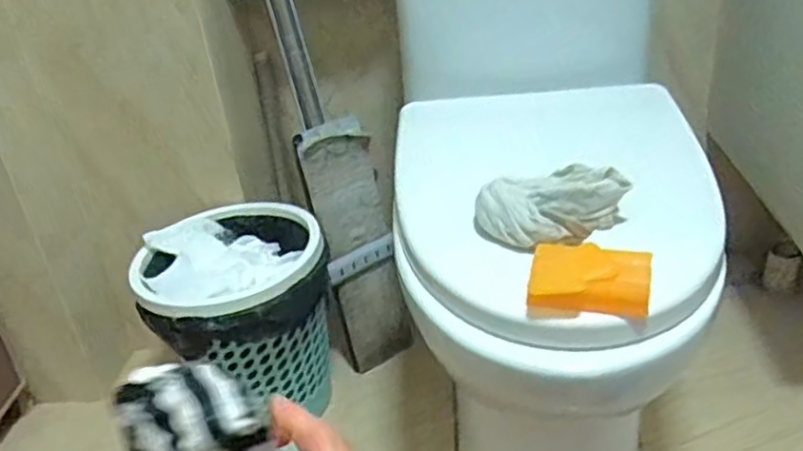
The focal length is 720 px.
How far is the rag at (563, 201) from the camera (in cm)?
71.0
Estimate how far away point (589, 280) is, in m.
0.597
